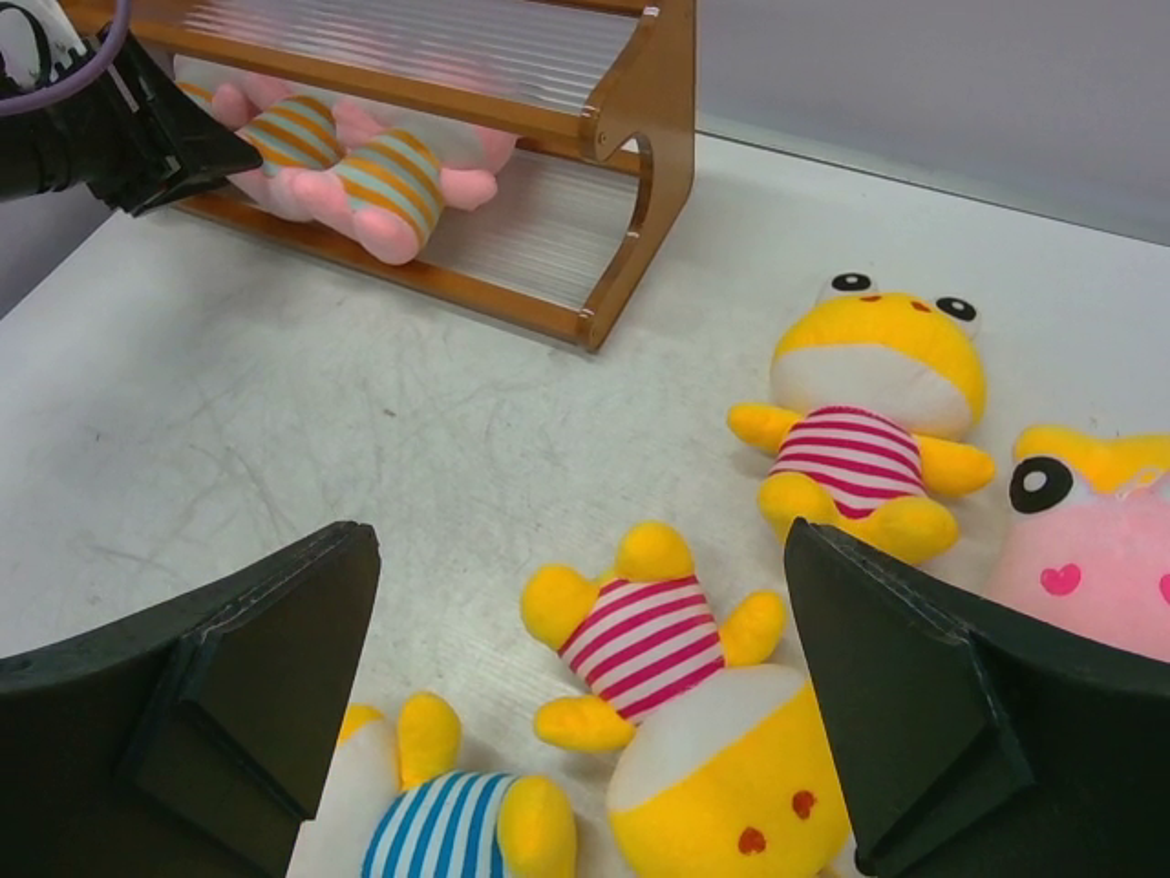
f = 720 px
camera range to the pink toy at column 1083, row 567: 11.1 inches.
width (the pink-striped shirt at column 644, row 648): 2.9 inches.
the pink-striped shirt at column 644, row 648 camera range: 13.7 inches.
